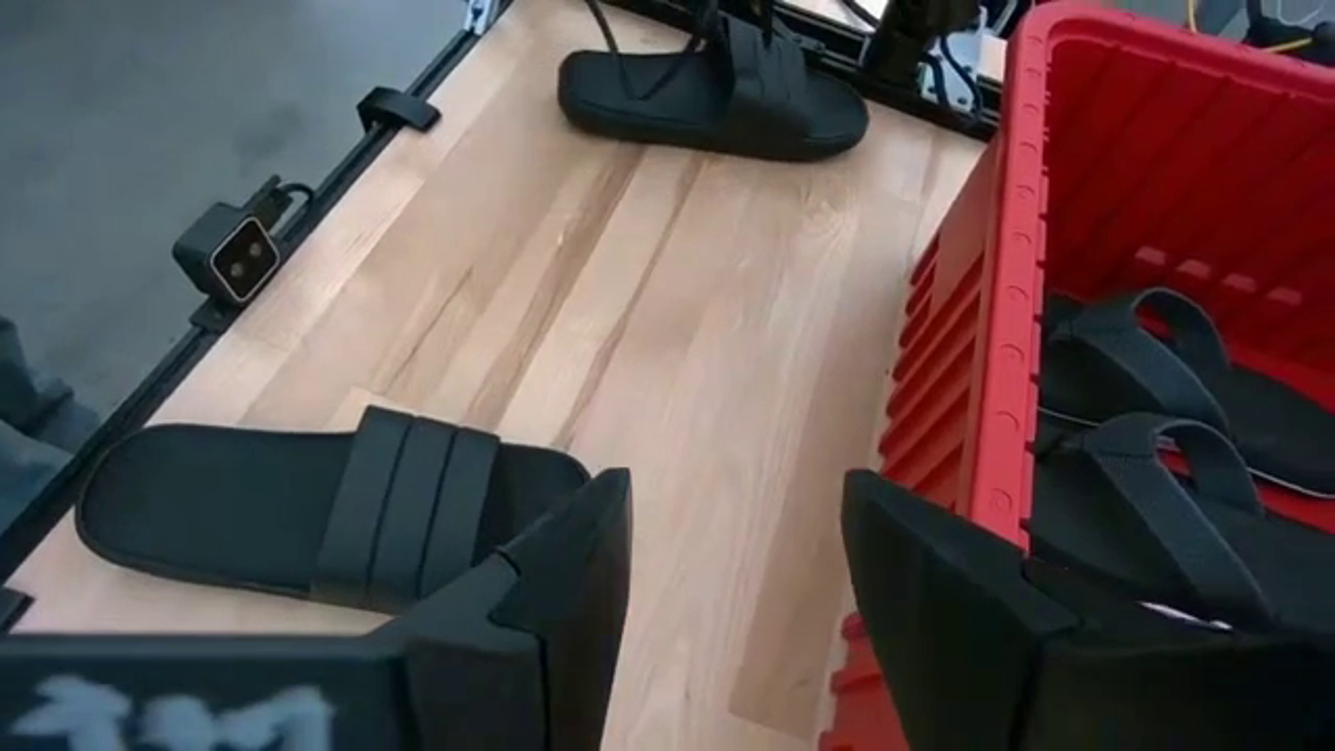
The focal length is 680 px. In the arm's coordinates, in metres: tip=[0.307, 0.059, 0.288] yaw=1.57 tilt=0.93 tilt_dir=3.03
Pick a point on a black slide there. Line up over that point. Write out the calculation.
Black slide there: at (1175, 539)
Going straight down, the gripper lands at: (611, 709)
Offset right in the image ≈ 0.325 m
Offset up in the image ≈ 0.089 m
Image right, in the arm's axes = (cos(yaw), sin(yaw)) = (cos(1.57), sin(1.57)) = (0.001, 1.000)
Image up, in the arm's axes = (-sin(yaw), cos(yaw)) = (-1.000, 0.001)
Move = offset right × image right + offset up × image up = 0.325 × (0.001, 1.000) + 0.089 × (-1.000, 0.001) = (-0.089, 0.325) m
New position = tip + move = (0.307, 0.059) + (-0.089, 0.325) = (0.218, 0.384) m
Length of the move = √((-0.089)² + 0.325²) = 0.337 m
Lined up already (within 0.02 m)? 0.337 ≥ 0.02, so no
